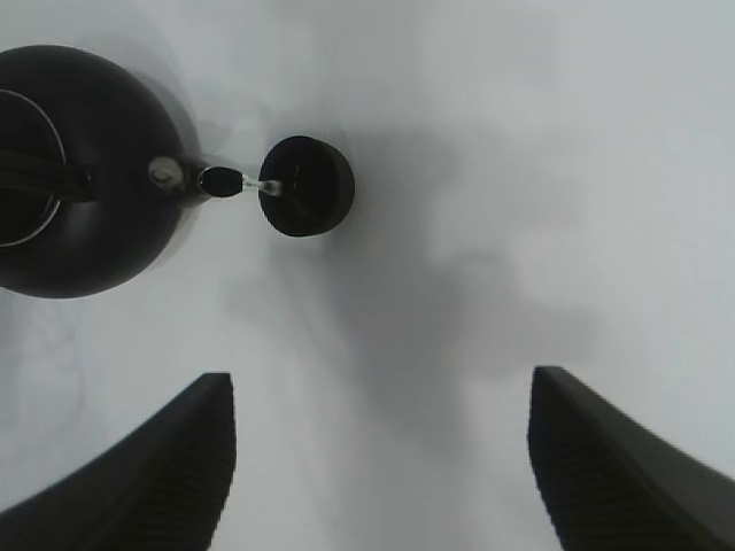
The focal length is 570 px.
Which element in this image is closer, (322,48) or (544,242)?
(544,242)

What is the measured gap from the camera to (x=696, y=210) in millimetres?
236

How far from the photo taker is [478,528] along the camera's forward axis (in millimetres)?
283

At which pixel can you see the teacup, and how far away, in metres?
(307,185), 0.300 metres

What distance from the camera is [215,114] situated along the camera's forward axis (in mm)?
345

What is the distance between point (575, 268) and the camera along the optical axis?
0.26 metres

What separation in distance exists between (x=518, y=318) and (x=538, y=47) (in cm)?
12.4

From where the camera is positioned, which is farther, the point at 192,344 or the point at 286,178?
the point at 192,344

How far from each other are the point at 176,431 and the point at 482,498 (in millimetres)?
227

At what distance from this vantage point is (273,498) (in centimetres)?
34.1

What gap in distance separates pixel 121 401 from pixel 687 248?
0.35 m

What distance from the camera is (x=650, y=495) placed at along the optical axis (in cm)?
7.3

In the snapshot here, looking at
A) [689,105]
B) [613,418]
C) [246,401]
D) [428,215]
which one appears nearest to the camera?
[613,418]

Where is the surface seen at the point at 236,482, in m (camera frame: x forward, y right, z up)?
(0.353, -0.080, -0.139)

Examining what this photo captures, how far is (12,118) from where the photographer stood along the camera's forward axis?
0.860 feet

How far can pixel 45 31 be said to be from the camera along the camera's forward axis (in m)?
0.41

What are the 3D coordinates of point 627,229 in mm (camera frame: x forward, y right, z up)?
(248, 111, 12)

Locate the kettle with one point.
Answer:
[79, 172]

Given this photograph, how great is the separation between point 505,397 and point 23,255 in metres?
0.24
